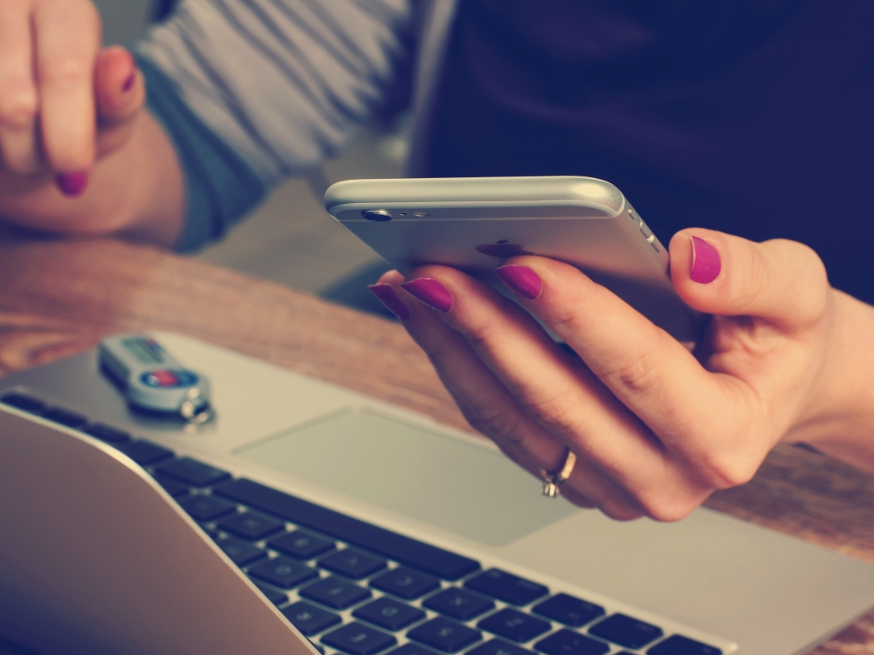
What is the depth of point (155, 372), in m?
0.719
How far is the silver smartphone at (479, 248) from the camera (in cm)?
55.9
